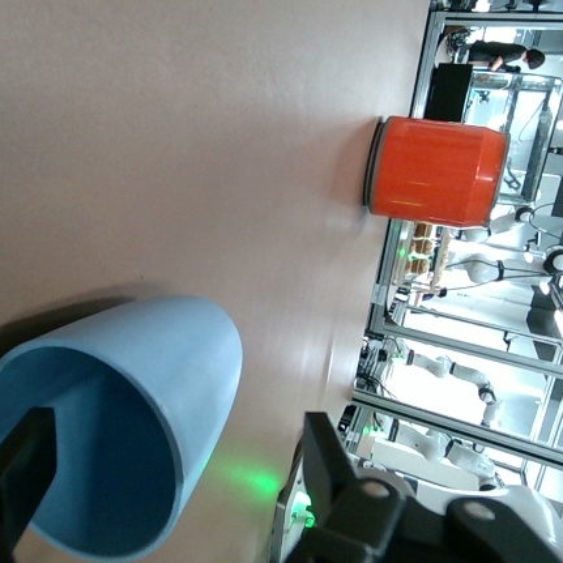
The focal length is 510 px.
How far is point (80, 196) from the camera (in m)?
0.199
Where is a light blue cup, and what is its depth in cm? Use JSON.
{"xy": [139, 379], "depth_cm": 15.1}
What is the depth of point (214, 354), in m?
0.202
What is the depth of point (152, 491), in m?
0.195
